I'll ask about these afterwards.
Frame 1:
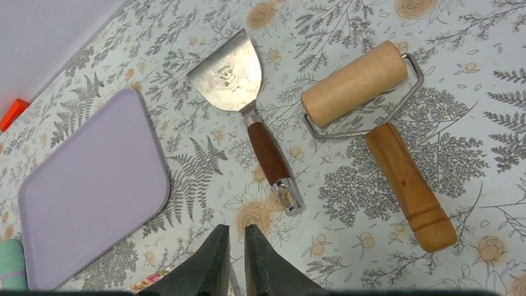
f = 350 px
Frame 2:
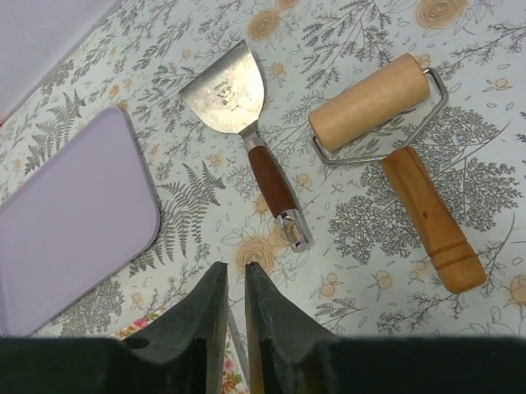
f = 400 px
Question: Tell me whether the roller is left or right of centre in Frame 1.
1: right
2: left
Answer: 1

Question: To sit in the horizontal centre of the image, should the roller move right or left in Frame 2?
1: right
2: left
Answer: 2

